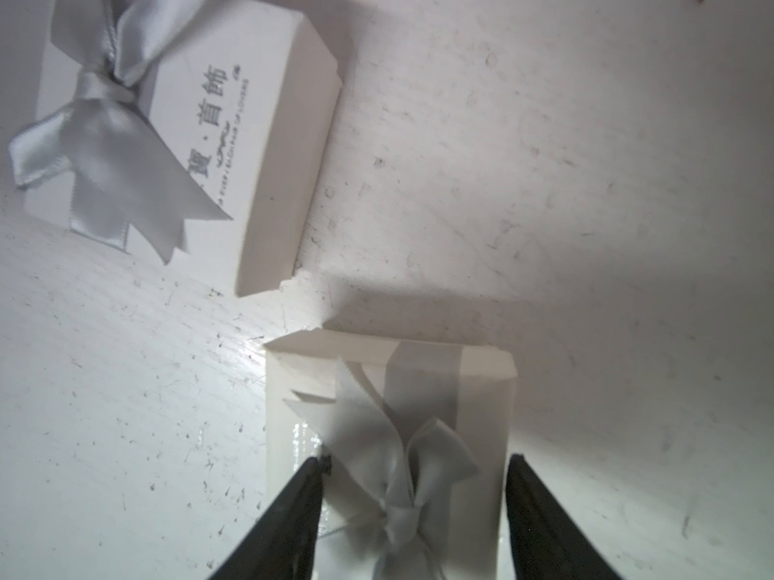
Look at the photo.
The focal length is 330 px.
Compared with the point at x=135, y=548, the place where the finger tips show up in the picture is higher.
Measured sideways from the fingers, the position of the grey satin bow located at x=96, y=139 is 3.4 inches left.
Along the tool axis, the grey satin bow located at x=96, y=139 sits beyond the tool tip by 1.2 inches.
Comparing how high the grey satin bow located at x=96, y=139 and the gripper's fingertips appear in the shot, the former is higher.
